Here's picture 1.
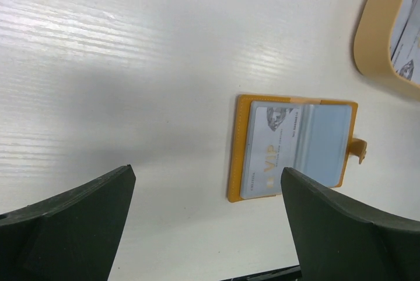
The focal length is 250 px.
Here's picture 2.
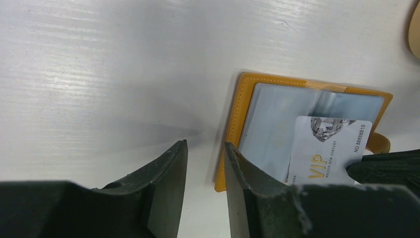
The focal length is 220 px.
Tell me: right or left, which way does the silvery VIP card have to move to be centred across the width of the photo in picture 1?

left

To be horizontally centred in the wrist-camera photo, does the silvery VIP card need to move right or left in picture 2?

left

